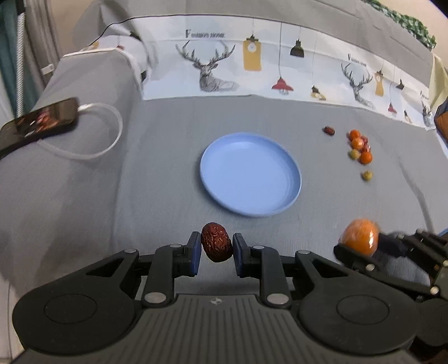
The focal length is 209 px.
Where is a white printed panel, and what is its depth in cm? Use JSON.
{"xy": [252, 70], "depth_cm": 60.0}
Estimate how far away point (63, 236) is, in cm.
18.9
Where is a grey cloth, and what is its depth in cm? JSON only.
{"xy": [157, 174], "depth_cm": 39.4}
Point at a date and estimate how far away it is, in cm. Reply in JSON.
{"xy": [216, 242], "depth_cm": 13.6}
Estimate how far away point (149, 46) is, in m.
0.497
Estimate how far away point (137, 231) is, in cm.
32.5
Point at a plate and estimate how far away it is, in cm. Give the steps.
Pixel: (251, 174)
Endpoints: (202, 156), (299, 194)
Apparent size = sqrt((299 - 202)^2 + (194 - 156)^2) = 104 px
Physical size: about 19.8 cm
Depth = focal length * physical size / apparent size = 209 * 19.8 / 104 = 39.8 cm
